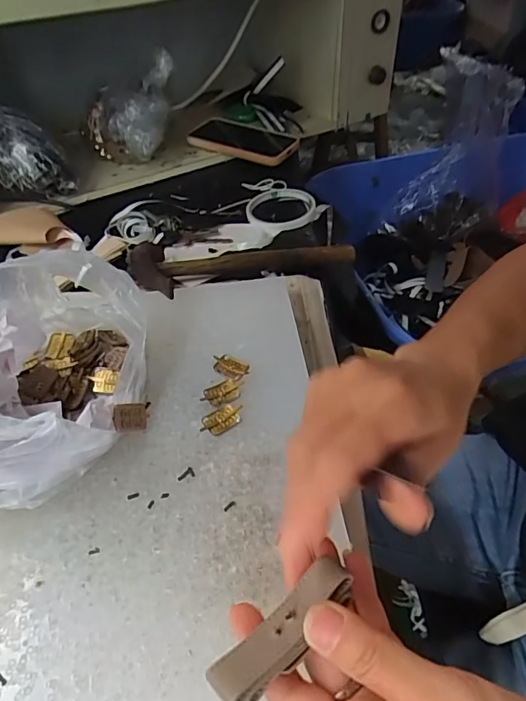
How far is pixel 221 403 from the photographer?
0.343 metres

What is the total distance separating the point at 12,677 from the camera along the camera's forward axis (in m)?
0.235

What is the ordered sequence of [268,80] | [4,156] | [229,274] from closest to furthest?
[229,274], [4,156], [268,80]

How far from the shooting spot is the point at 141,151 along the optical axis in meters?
0.662

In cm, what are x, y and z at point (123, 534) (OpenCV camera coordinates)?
(-8.3, 10.9, 28.3)

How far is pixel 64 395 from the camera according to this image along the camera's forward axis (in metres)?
0.345

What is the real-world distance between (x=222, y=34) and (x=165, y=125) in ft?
0.487

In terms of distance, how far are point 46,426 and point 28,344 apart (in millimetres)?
84

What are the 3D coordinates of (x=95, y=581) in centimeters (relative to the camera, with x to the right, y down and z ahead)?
(-9.2, 12.8, 26.5)

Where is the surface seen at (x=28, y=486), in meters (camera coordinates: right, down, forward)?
(-0.140, 0.081, 0.285)

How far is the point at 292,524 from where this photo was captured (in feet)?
0.632

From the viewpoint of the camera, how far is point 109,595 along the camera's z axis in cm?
25.9

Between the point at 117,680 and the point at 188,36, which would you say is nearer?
the point at 117,680

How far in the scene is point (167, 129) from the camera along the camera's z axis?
2.297 feet

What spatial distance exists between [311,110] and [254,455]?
661mm

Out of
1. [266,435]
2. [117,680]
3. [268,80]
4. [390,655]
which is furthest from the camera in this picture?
[268,80]

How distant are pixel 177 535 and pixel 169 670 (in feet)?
0.222

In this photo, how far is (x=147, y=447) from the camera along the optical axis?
32.4cm

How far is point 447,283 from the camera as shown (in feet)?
2.386

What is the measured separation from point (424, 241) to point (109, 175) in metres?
0.550

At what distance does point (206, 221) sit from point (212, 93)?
0.353m

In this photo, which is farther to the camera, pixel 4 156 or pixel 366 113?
pixel 366 113
